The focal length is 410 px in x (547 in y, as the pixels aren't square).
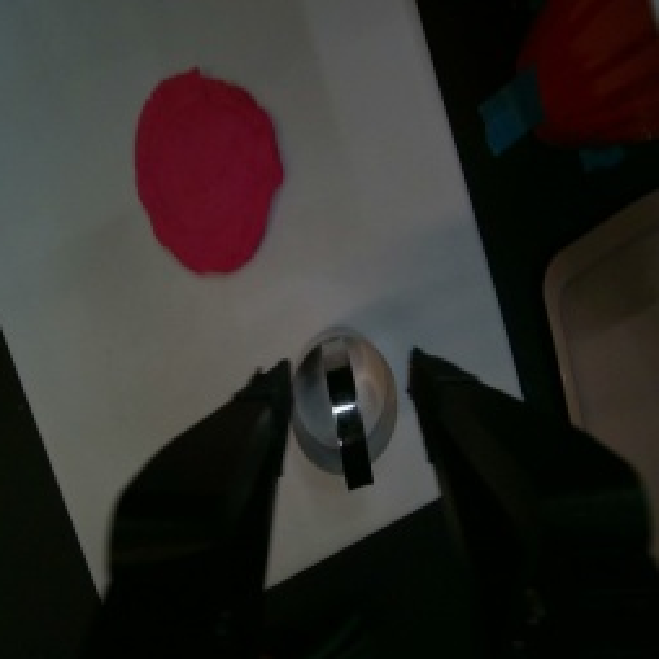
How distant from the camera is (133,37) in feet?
0.721

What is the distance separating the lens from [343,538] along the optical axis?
0.249 metres

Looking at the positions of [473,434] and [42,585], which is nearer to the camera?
[473,434]

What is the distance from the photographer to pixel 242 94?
223 millimetres

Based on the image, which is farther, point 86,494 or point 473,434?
point 86,494

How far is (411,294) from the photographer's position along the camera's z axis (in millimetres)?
239

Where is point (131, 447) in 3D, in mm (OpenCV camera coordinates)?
(-117, 52, 237)

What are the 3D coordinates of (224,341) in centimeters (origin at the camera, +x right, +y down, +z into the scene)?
(-6.1, 0.5, 23.6)

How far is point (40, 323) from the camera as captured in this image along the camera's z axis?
0.229 metres

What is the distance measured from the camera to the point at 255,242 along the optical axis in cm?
23.0

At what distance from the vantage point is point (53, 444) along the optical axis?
234mm

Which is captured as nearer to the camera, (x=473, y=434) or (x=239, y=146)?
(x=473, y=434)

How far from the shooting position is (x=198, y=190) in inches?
8.84

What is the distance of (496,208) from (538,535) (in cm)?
19.4

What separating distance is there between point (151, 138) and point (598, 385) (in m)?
0.280

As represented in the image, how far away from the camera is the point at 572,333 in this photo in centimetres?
24.0

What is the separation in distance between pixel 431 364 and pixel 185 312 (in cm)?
15.7

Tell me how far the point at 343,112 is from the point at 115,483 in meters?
0.210

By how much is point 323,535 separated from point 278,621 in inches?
1.97

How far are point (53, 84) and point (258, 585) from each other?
0.231 metres

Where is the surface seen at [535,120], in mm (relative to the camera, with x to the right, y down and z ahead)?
(118, -90, 231)
